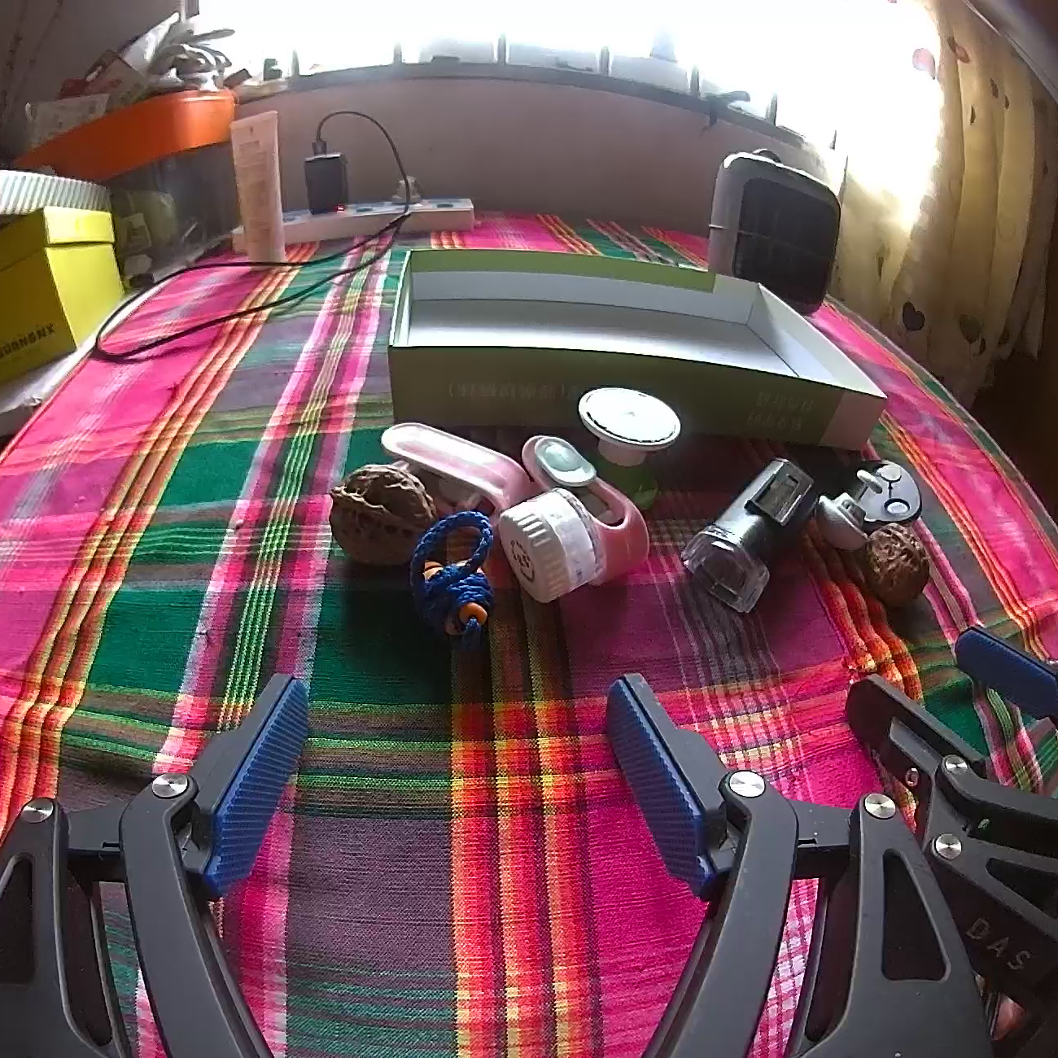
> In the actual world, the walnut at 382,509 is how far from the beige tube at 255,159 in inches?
~14.8 inches
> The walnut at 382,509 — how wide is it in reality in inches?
~1.2 inches
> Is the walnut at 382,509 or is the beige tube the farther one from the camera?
the beige tube
